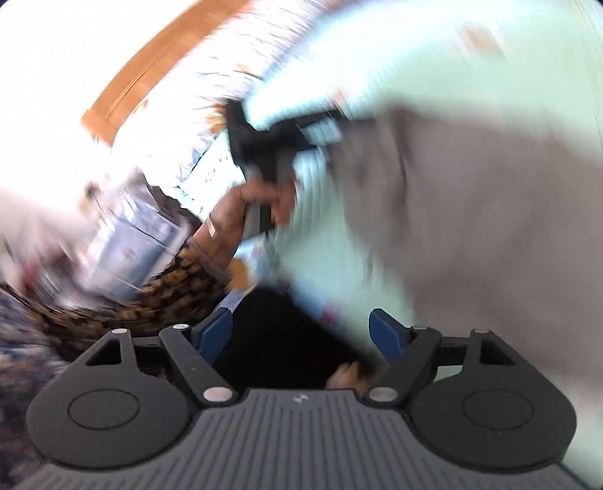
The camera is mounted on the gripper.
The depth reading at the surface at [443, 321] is 22.9 cm.
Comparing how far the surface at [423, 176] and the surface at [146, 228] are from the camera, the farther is the surface at [146, 228].
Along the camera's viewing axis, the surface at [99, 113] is 95.6 cm out.
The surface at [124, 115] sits 103.5 cm from the camera.
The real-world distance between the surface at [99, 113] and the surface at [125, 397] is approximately 145.8 cm.
